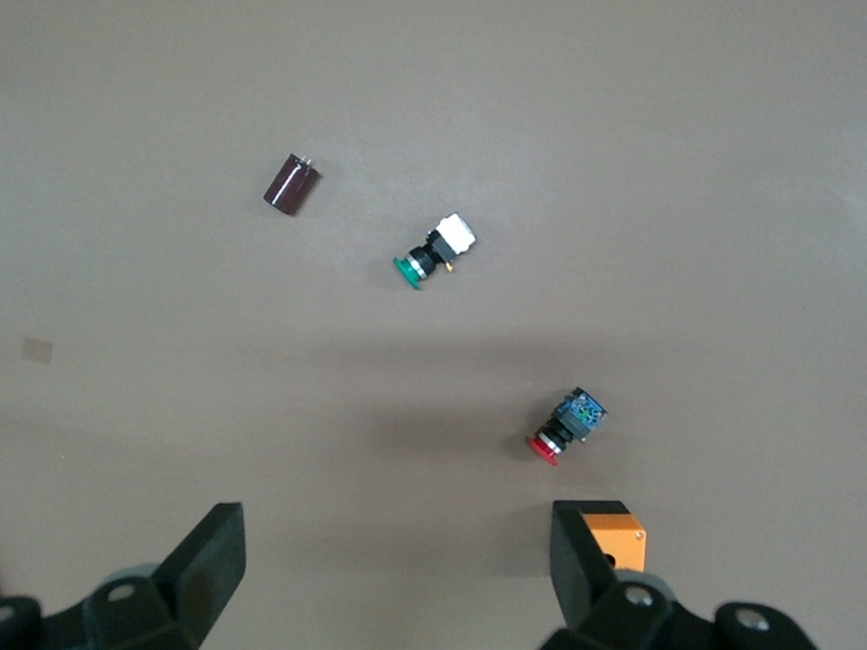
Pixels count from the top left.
Seen from the camera, the dark cylindrical capacitor near 287,192 lies at a depth of 495 mm.
The real-world length of the dark cylindrical capacitor near 287,192 comes to approximately 54 mm.
